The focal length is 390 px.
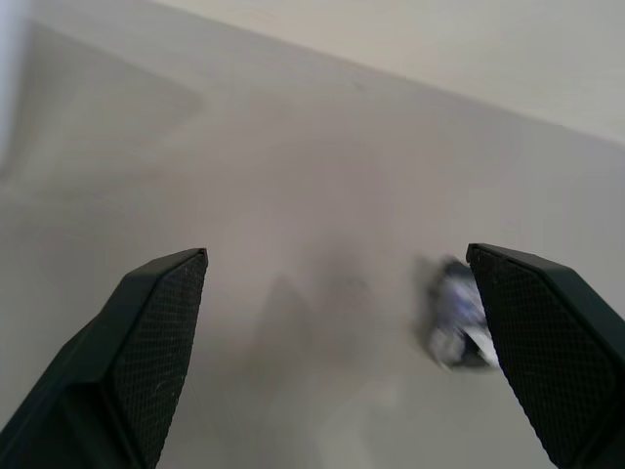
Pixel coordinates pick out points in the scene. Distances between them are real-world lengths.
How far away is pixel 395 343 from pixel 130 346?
10.7 cm

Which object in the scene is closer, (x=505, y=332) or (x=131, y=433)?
(x=131, y=433)

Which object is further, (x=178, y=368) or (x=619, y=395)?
(x=178, y=368)

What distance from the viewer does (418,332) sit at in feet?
0.489

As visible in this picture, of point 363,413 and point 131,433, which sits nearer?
point 131,433

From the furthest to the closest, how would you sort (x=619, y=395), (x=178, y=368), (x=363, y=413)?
(x=363, y=413) → (x=178, y=368) → (x=619, y=395)

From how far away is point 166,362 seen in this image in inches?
2.90

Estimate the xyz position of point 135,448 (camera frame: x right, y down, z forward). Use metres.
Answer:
(-0.028, 0.035, 0.062)

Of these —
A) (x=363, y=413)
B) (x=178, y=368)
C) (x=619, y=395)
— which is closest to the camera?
(x=619, y=395)

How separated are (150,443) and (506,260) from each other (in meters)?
0.079

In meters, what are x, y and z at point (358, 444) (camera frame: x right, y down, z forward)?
(0.016, 0.064, 0.117)

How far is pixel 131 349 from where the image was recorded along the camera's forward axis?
61 millimetres

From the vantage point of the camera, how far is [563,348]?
66 mm

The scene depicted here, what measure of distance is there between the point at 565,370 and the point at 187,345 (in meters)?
0.074

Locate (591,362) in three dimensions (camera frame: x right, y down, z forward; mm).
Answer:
(45, 20, 60)

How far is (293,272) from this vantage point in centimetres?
15.9

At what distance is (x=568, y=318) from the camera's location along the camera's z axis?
0.211 ft

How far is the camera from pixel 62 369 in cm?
5.6

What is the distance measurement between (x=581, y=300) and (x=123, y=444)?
0.263 feet

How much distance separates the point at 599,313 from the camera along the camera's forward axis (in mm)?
64

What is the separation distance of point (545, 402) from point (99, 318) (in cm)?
8.1

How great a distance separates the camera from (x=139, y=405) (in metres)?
0.063
